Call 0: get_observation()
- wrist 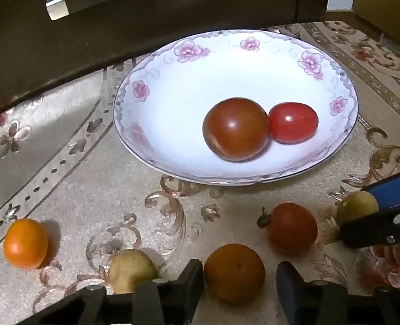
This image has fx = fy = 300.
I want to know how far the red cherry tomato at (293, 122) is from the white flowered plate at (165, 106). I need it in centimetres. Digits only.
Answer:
10.7
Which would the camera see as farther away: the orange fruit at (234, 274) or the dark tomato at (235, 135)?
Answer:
dark tomato
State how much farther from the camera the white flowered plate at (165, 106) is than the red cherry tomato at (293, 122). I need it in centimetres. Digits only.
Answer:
5.4
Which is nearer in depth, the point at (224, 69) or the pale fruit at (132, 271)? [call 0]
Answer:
pale fruit at (132, 271)
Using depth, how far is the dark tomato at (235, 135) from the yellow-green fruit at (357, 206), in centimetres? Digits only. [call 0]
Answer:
8.3
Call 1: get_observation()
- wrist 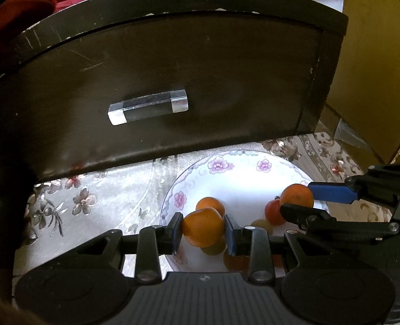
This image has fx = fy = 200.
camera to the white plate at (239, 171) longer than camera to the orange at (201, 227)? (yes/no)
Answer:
Yes.
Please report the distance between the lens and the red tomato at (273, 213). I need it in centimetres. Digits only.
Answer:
18.6
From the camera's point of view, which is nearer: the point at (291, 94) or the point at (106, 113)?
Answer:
point at (106, 113)
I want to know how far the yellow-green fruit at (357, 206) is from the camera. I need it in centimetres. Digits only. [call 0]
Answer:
15.3
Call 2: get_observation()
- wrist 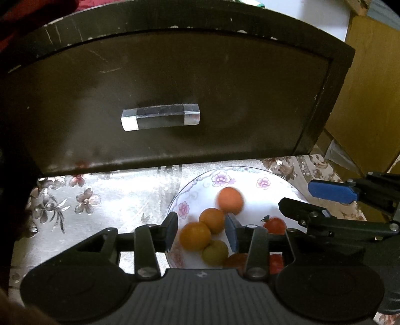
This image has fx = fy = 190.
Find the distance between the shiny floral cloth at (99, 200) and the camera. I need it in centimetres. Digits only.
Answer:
23.1
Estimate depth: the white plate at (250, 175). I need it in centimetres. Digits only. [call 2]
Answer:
24.3
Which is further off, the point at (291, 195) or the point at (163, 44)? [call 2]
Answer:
point at (291, 195)
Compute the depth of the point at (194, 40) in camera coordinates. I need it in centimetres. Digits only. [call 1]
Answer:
17.2
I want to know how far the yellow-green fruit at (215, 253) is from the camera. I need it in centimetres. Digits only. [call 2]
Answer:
17.4
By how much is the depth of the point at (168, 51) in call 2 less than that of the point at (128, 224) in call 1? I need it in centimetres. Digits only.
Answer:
5.8
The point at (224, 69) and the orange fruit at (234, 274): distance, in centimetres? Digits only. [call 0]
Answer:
19.4
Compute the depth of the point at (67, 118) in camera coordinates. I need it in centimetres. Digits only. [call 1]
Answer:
19.6
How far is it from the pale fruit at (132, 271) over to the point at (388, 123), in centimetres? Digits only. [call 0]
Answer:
23.0
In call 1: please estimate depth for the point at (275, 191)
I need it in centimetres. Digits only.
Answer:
22.3
